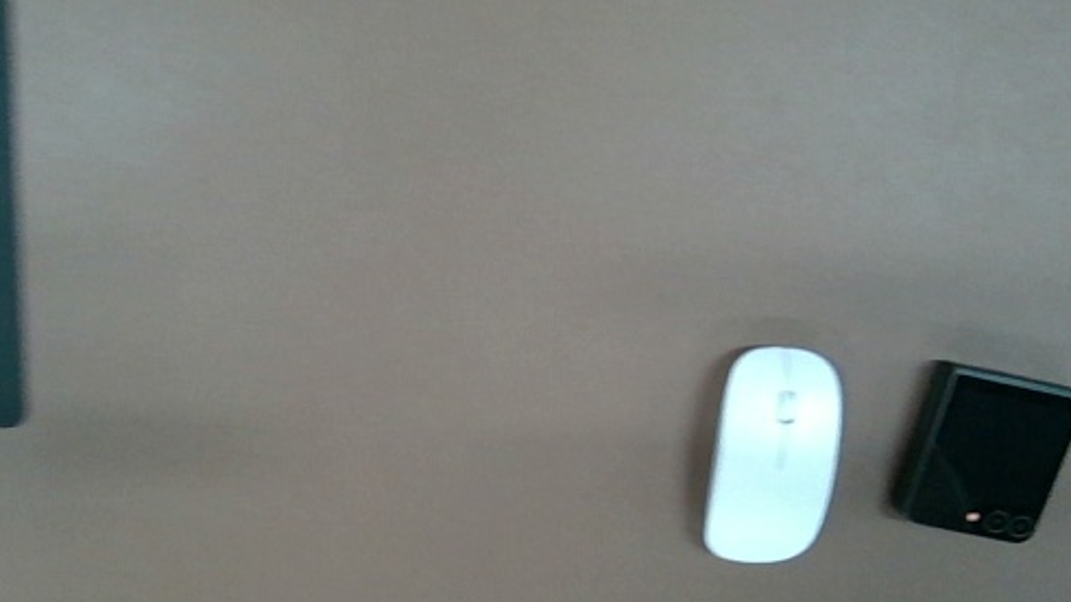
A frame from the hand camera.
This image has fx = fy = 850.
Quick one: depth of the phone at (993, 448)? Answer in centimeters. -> 41.6 centimeters.
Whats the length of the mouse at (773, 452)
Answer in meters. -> 0.110 meters.
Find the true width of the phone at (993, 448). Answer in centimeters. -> 7.6 centimeters.
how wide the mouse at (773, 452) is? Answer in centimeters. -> 6.0 centimeters.
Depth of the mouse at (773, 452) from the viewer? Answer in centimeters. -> 40.3 centimeters.
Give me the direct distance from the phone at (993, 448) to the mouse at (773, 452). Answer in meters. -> 0.115 meters.
